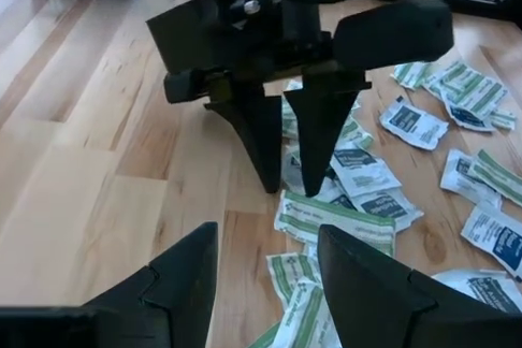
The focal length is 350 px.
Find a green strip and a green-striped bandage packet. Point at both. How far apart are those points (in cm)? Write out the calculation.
Green strip: at (262, 344), depth ≈ 19.3 cm
Green-striped bandage packet: at (305, 213), depth ≈ 24.9 cm
Offset across the image ≈ 7.6 cm
Depth offset = 24.9 - 19.3 = 5.6 cm
Distance = √(offset across the image² + depth offset²) = √(7.6² + 5.6²) = 9.4 cm
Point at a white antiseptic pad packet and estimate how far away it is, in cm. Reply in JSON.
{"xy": [495, 233], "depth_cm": 26.1}
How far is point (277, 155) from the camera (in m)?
0.260
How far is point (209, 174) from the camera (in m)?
0.265
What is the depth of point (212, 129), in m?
0.295
